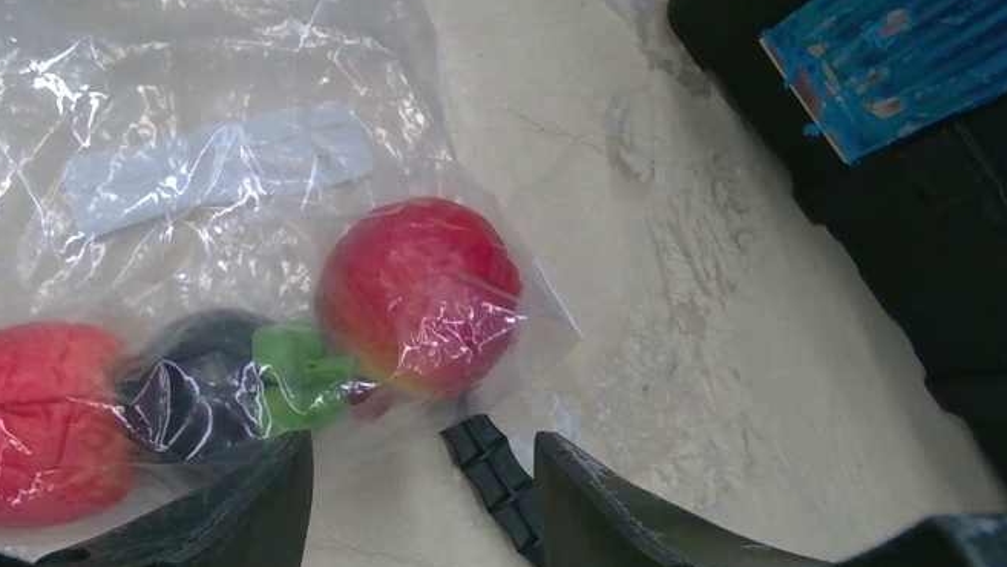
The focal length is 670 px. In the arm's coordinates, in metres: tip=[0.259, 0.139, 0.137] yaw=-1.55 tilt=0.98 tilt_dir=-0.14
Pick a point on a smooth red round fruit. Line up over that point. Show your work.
Smooth red round fruit: at (8, 420)
Where the gripper would land: (348, 436)
Offset right in the image ~ -0.104 m
Offset up in the image ~ 0.005 m
Image right, in the arm's axes = (cos(yaw), sin(yaw)) = (cos(-1.55), sin(-1.55)) = (0.021, -1.000)
Image up, in the arm's axes = (-sin(yaw), cos(yaw)) = (1.000, 0.021)
Move = offset right * image right + offset up * image up = -0.104 * (0.021, -1.000) + 0.005 * (1.000, 0.021) = (0.003, 0.104) m
New position = tip + move = (0.259, 0.139) + (0.003, 0.104) = (0.262, 0.243) m
Length of the move = sqrt(0.003**2 + 0.104**2) = 0.104 m
Already lined up (within 0.02 m)? 0.104 >= 0.02, so no
